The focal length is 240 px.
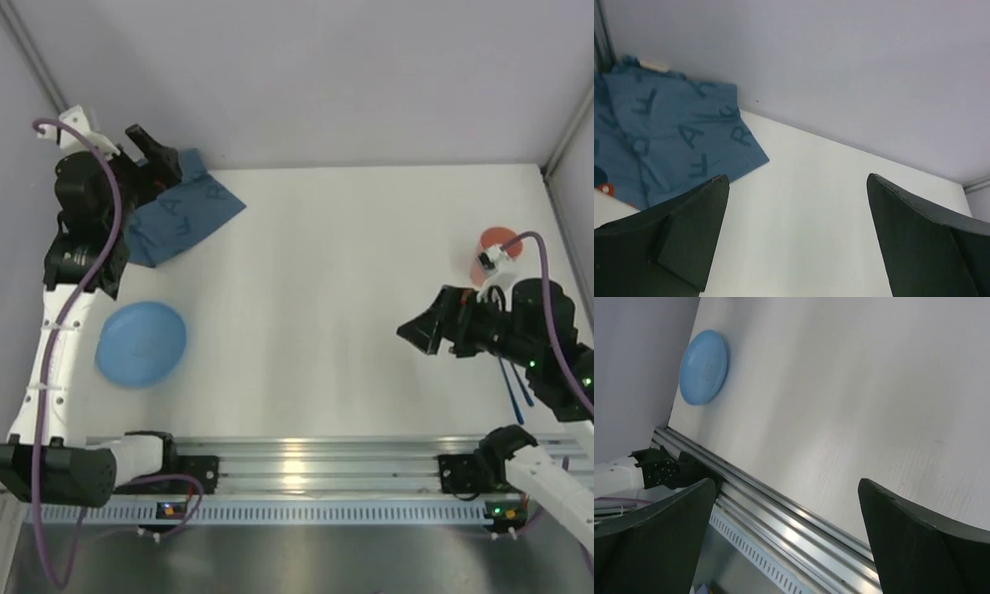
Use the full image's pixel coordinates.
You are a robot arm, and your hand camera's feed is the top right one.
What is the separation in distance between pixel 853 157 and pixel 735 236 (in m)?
0.418

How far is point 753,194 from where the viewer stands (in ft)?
1.773

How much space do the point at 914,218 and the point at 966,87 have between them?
1.909ft

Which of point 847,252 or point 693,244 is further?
point 847,252

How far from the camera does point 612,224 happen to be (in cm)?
7.6

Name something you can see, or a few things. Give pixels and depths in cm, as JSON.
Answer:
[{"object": "blue cloth mat", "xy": [674, 136], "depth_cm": 52.1}, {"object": "white matte table", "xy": [811, 216], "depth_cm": 57.1}]

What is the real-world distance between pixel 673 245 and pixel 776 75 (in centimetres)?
50.6

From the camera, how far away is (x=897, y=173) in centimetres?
78.2

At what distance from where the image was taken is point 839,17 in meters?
0.427

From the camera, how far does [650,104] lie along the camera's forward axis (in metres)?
0.502

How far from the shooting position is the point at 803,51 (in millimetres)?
490

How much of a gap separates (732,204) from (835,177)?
28.9cm

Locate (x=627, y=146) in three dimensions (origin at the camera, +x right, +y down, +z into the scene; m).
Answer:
(-0.331, -0.004, 0.471)

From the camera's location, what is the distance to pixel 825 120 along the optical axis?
663mm

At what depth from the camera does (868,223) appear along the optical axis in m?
0.633

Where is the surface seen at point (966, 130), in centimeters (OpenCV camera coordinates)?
(46.9, -5.0, 65.6)

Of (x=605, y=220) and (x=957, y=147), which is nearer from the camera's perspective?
(x=605, y=220)

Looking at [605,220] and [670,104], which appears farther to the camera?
[670,104]
